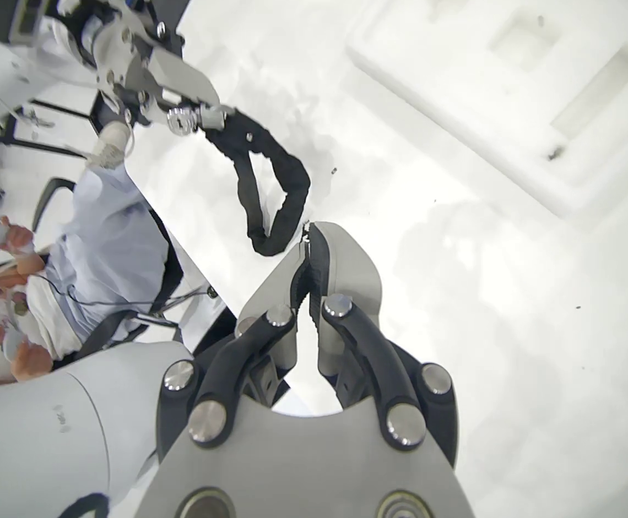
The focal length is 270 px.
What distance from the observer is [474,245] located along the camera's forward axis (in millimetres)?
286

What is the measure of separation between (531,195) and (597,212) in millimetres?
65

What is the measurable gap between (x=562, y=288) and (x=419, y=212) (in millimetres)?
164

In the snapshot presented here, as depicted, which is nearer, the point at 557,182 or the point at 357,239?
the point at 557,182

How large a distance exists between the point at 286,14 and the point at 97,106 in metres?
1.12

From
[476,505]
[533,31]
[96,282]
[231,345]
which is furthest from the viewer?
[96,282]

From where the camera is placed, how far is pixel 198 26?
1.491 feet

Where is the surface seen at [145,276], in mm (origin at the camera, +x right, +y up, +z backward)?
(-425, -44, -652)

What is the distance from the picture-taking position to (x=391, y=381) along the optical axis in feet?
0.22

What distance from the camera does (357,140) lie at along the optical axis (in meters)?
0.34

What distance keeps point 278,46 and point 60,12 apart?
27.9 centimetres

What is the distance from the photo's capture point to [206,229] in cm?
47.8

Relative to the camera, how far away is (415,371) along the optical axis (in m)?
0.08

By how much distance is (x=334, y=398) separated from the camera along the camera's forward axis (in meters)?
0.39

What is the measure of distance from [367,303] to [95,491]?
463 millimetres

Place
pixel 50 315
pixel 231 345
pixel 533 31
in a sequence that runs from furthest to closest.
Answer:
pixel 50 315, pixel 533 31, pixel 231 345

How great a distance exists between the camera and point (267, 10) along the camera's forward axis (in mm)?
381

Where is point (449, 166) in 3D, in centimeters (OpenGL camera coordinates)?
(15.4, 10.6, -28.9)

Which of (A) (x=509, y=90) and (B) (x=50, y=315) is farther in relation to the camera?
(B) (x=50, y=315)

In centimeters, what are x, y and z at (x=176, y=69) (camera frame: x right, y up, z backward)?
(-11.0, 14.9, -19.1)

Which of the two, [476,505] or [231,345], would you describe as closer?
[231,345]

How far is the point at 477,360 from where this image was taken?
0.967 ft

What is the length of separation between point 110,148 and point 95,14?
26.81 inches
